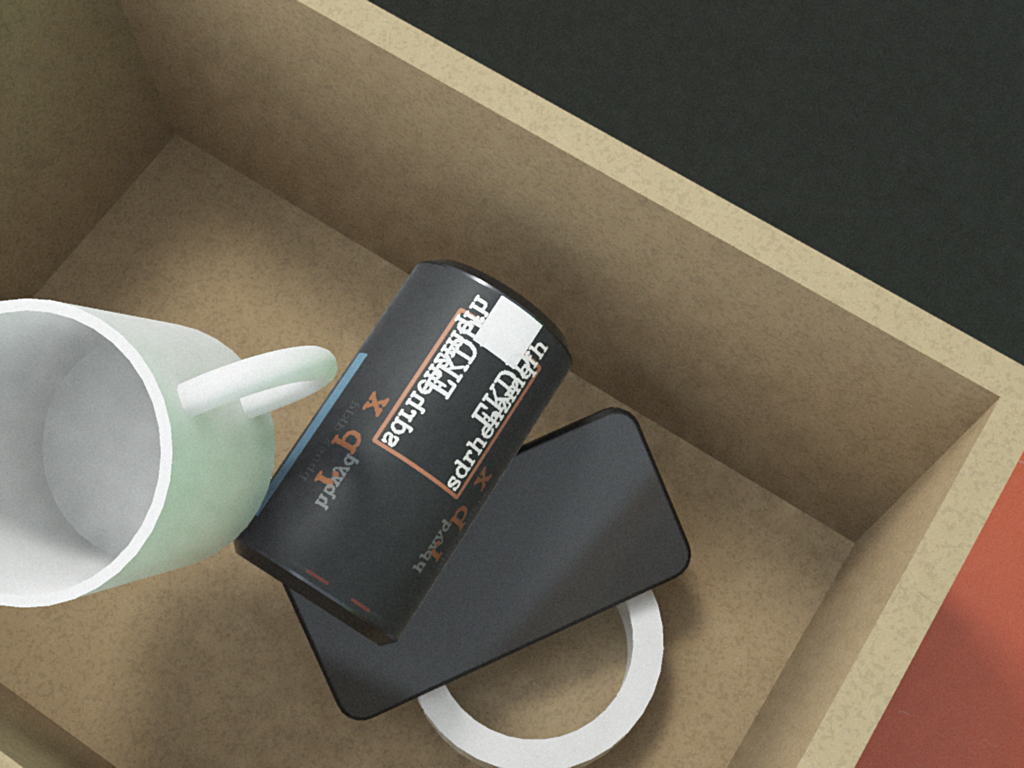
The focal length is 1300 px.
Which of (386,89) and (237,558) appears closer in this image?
(386,89)

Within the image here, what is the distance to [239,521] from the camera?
412mm

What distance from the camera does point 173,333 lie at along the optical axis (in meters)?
0.389

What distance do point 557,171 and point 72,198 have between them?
24.5 centimetres

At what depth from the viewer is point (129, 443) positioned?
0.427m

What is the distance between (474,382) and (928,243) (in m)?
0.753

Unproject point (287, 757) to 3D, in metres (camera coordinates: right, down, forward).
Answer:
(-0.087, 0.144, 0.500)

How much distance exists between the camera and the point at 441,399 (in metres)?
0.422

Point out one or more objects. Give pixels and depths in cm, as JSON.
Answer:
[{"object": "mug", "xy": [111, 445], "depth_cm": 42.7}, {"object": "can", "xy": [407, 447], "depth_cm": 41.8}]

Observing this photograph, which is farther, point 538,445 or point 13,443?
point 538,445

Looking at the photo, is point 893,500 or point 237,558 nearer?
point 893,500

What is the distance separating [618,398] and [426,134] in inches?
6.15

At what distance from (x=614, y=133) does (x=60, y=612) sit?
2.645 ft

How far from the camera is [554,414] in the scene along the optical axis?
1.813 feet

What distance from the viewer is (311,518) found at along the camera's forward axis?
1.353 feet

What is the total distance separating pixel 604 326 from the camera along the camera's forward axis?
50.0 cm

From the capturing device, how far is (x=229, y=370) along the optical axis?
349 mm

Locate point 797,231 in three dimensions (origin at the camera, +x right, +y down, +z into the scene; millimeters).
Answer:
(258, -138, 1171)
